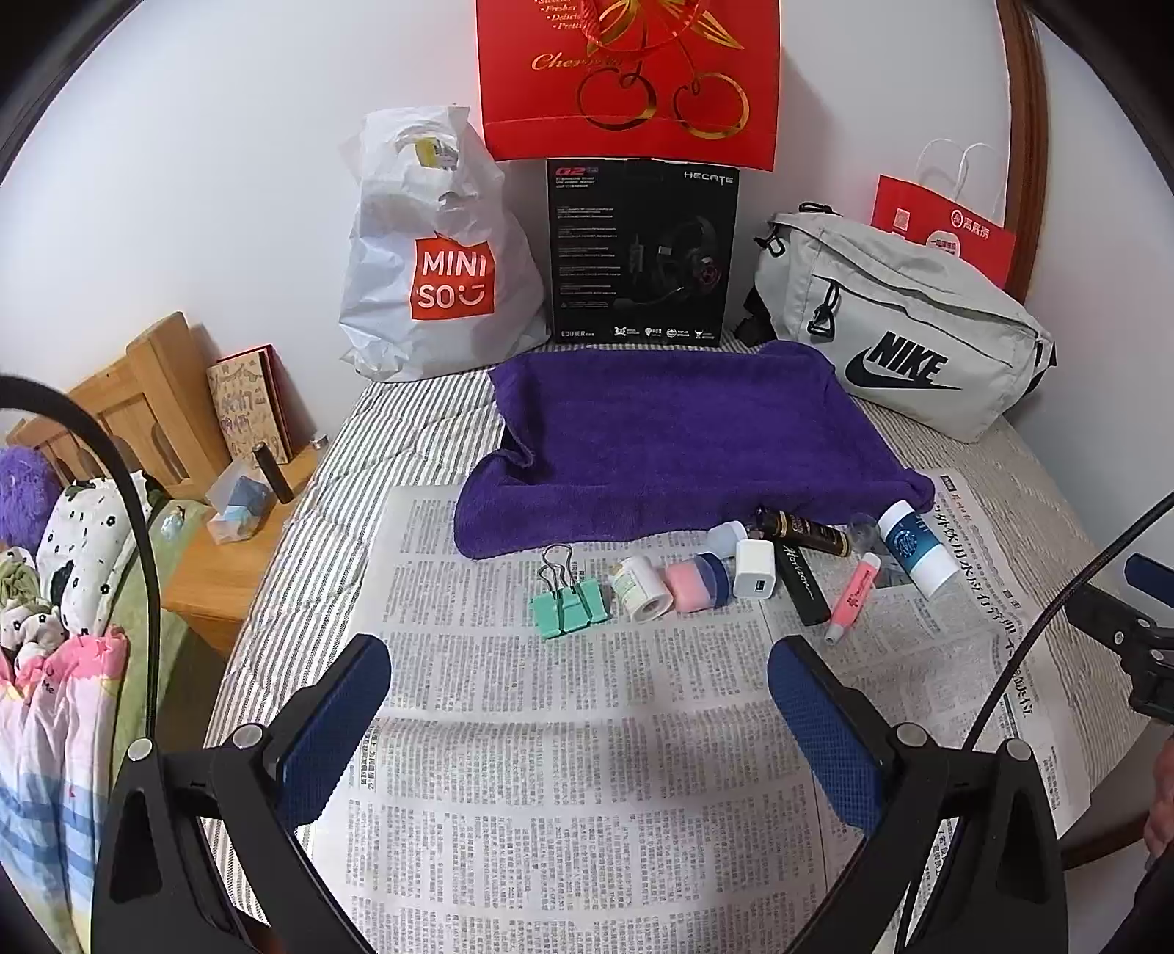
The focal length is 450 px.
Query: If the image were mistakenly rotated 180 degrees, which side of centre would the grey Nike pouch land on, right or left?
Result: Left
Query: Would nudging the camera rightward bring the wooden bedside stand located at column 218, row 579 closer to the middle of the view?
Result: No
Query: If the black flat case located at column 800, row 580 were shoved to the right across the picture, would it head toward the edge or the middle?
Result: The edge
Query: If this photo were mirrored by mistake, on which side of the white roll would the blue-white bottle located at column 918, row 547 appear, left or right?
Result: Left
